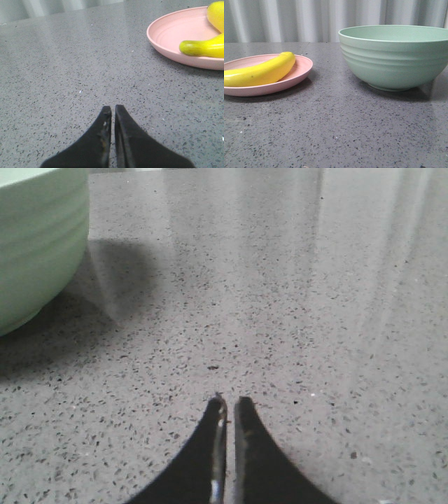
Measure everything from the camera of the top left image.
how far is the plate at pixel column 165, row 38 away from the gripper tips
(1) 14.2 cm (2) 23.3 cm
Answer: (2) 23.3 cm
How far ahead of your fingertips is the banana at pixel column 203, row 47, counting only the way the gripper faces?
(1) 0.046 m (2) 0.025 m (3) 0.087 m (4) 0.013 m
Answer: (3) 0.087 m
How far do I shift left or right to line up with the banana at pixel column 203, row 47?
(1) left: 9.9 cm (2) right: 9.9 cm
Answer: (2) right: 9.9 cm
